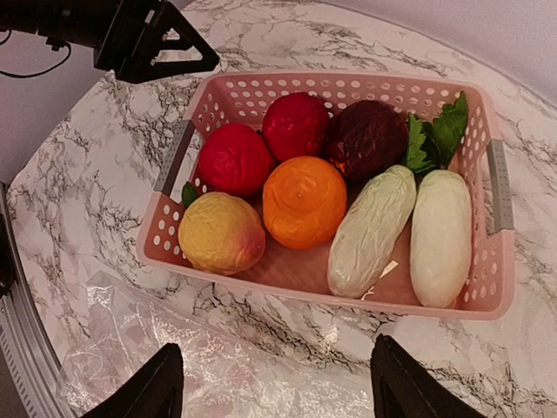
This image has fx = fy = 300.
Distance from the spot at pixel [334, 301] to the spot at pixel [51, 285]? (Unit: m) Return JSON.
Answer: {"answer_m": 0.40}
What is the direct line distance between the spot at pixel [164, 303] and the spot at pixel [362, 347]? (Unit: m) Return JSON.
Answer: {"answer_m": 0.21}
Work out whether the spot at pixel [334, 301] or the spot at pixel [362, 347] is the more distant one. Return JSON.
Answer: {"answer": "spot at pixel [362, 347]"}
